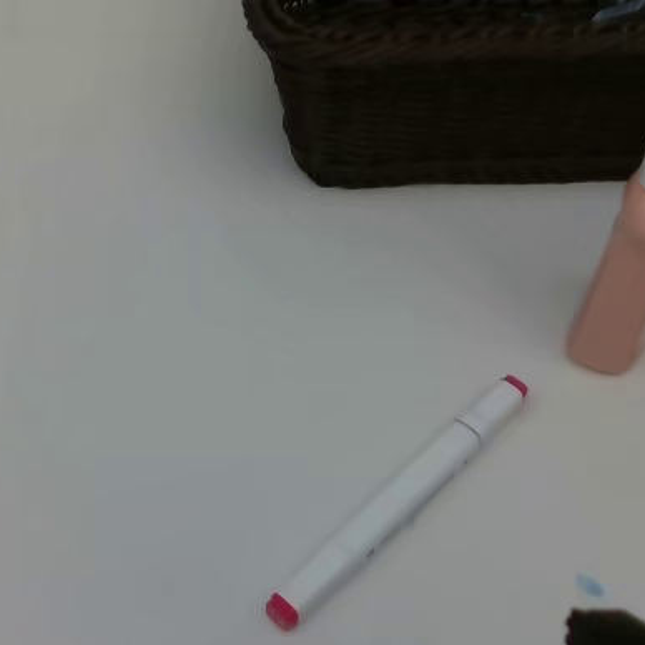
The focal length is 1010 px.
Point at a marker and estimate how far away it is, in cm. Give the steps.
Position in the image: (396, 502)
Edges: (383, 487), (412, 517)
Apparent size = √((412 − 383)² + (517 − 487)²) = 42 px
Real size ≈ 1.5 cm
Depth = focal length × real size ÷ apparent size = 1010 × 1.5 ÷ 42 = 36.1 cm
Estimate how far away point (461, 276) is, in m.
0.47
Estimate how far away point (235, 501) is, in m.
0.40
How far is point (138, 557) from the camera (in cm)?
38.5
